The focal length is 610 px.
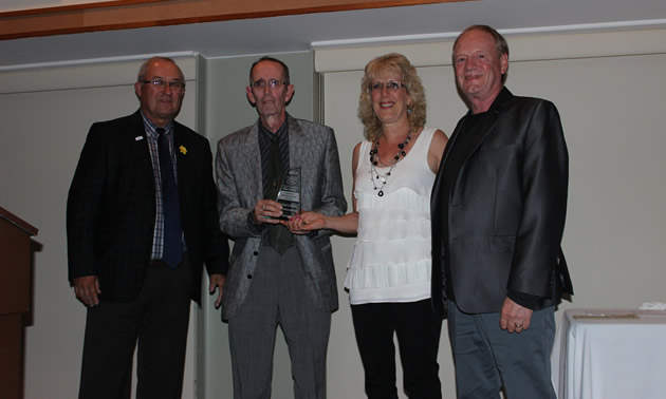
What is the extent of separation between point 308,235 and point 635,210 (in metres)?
1.97

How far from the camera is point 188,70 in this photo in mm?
3938

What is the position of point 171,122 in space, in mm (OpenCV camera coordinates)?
(-903, -429, 3391)

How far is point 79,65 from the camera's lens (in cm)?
415

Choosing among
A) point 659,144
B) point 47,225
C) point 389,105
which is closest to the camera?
point 389,105

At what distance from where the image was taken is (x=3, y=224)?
2.75 metres

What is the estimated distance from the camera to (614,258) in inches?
140

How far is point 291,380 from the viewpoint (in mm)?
3766

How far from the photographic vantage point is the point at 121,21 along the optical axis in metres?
3.47

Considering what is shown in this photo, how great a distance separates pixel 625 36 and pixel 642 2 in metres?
0.37

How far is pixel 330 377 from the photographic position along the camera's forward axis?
150 inches

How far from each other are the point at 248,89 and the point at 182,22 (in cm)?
59

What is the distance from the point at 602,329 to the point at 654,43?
1.99 m

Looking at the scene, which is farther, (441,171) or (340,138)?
(340,138)

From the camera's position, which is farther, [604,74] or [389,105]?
[604,74]

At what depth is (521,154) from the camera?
223cm

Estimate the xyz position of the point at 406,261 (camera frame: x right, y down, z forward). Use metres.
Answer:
(0.32, 0.27, 2.62)

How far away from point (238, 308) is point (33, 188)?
2201mm

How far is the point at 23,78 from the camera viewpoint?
424cm

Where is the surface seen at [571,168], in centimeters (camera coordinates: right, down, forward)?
(143, -19, 362)

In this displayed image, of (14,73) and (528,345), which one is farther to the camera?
(14,73)

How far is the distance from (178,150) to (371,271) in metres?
1.37

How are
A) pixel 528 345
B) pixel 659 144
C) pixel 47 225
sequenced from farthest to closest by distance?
pixel 47 225 > pixel 659 144 > pixel 528 345
